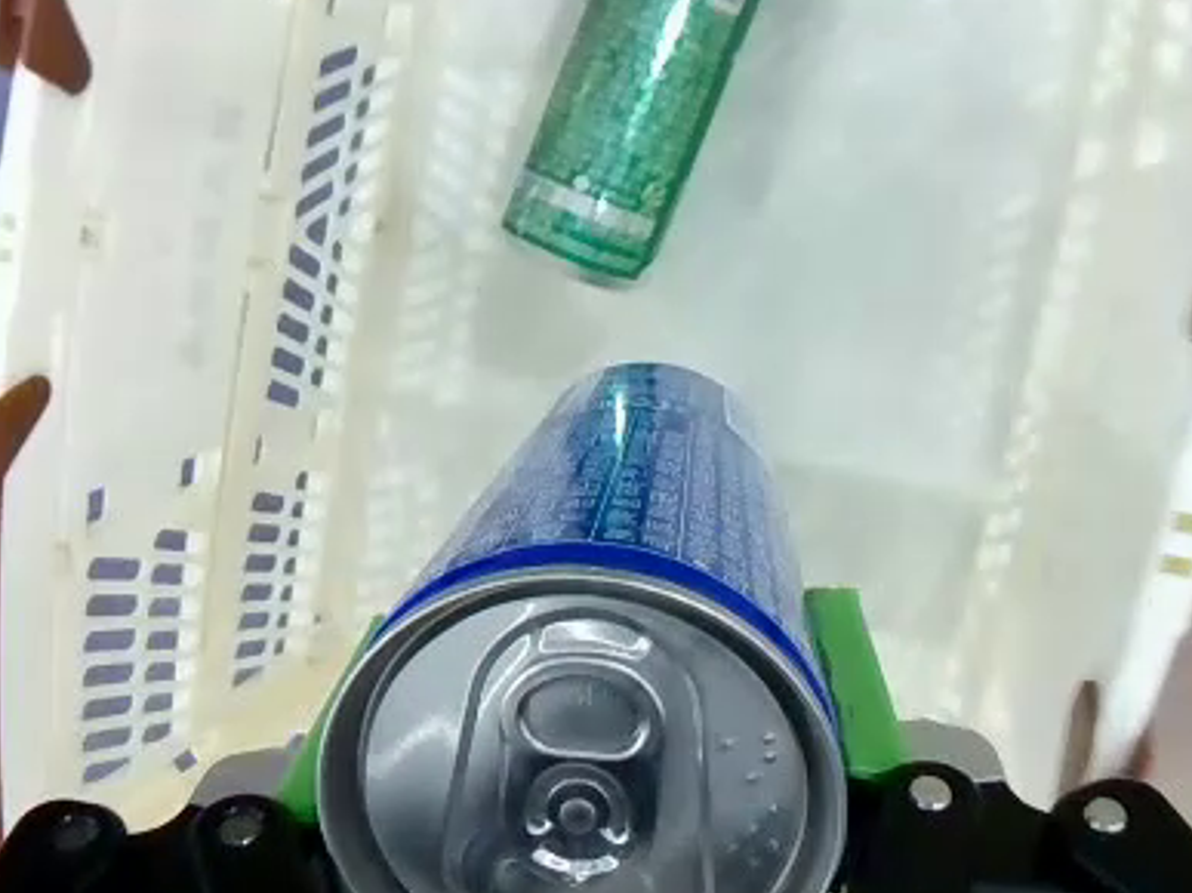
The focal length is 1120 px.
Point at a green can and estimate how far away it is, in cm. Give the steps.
Pixel: (645, 66)
Opposite edges: (571, 42), (719, 103)
Size in the image = √((719 - 571)² + (103 - 42)²) = 160 px
Actual size ≈ 4.9 cm
Distance from the camera = focal length × actual size / size in the image = 1120 × 4.9 / 160 = 34.3 cm
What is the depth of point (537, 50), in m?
0.382
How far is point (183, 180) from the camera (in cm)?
27.5
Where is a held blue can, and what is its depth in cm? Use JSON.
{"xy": [623, 617], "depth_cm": 10.8}
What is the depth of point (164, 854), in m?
0.099
